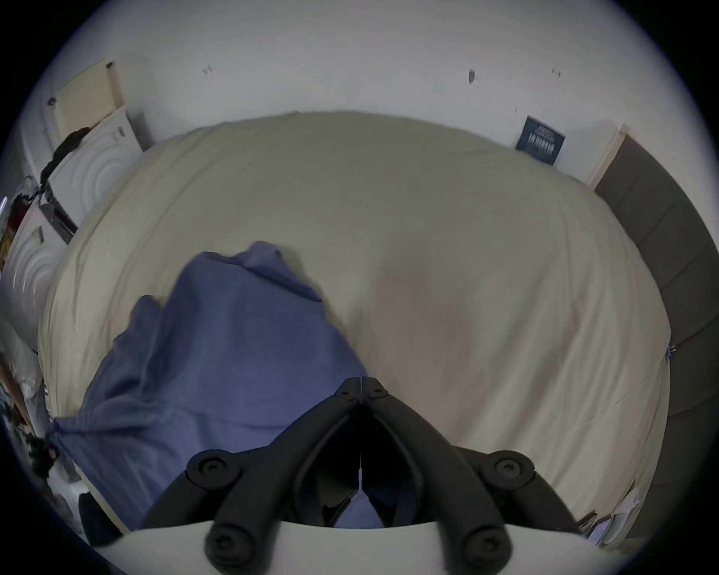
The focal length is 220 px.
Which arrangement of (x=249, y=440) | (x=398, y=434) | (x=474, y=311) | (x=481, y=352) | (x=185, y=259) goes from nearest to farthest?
(x=398, y=434), (x=249, y=440), (x=481, y=352), (x=474, y=311), (x=185, y=259)

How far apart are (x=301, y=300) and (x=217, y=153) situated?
497 mm

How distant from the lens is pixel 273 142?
0.387 meters

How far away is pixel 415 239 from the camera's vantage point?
232 mm

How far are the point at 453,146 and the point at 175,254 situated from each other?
57.3 centimetres

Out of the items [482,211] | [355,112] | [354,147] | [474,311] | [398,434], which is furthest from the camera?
[355,112]

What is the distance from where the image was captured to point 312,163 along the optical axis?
0.324 meters

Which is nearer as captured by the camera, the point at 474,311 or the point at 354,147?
the point at 474,311

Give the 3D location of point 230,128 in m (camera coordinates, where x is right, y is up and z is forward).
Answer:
(-0.434, 0.536, 0.506)

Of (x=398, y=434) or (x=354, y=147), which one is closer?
(x=398, y=434)

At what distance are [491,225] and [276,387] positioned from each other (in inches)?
12.28

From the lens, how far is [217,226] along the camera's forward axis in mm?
247

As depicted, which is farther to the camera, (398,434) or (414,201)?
(414,201)

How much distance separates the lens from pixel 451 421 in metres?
0.141

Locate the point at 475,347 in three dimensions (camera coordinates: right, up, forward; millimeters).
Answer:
(105, -54, 171)

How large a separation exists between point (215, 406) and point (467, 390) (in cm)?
21.6

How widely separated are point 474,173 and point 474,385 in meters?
0.360

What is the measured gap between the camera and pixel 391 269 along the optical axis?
0.212 meters

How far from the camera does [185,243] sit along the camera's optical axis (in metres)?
0.233

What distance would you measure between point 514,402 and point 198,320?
0.307m

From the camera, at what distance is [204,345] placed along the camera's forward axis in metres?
0.163

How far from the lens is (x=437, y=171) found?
0.318 m

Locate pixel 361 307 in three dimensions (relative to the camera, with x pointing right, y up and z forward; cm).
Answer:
(0.2, -1.7, 19.2)
